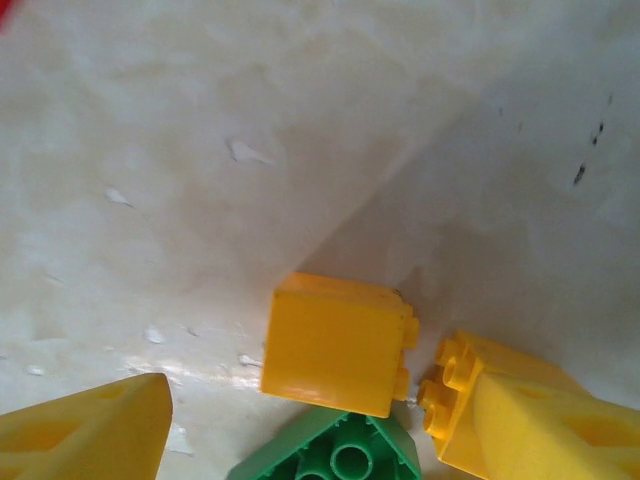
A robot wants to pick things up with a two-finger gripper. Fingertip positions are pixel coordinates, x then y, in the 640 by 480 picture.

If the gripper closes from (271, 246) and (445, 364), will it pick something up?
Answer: No

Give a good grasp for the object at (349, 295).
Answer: [[319, 416], [348, 232]]

